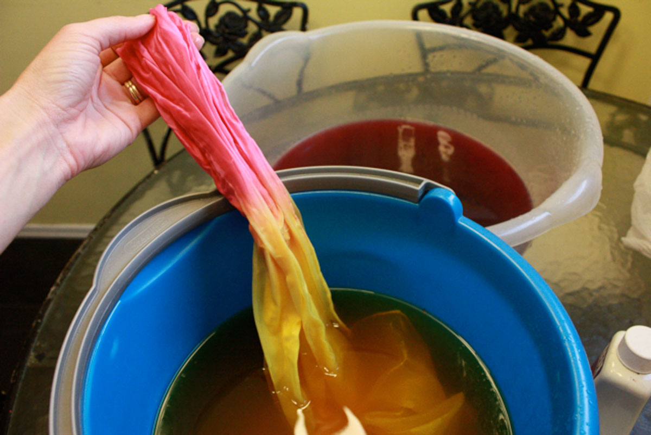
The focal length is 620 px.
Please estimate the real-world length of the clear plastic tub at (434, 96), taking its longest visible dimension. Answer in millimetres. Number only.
330

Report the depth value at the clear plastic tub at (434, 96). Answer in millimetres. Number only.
600

